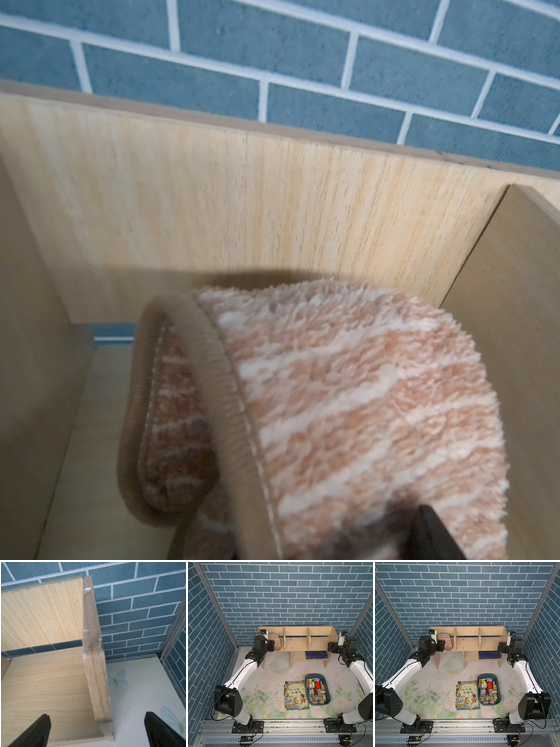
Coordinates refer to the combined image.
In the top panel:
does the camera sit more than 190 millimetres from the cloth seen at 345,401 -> No
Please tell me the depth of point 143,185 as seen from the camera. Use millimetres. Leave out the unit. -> 129
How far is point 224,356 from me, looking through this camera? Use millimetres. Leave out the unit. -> 85
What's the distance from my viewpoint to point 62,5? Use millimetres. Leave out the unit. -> 259
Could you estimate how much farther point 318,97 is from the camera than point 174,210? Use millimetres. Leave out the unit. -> 155
